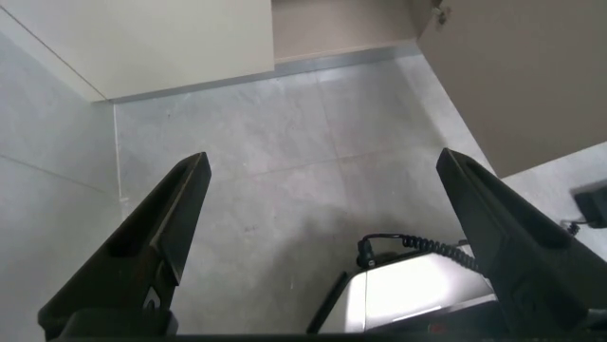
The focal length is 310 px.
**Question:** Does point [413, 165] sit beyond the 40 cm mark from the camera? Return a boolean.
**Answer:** True

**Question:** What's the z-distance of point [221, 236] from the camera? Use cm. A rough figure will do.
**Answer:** 72

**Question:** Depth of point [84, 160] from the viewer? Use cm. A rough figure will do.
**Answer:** 62

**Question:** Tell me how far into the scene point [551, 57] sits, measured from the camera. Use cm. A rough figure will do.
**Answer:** 47

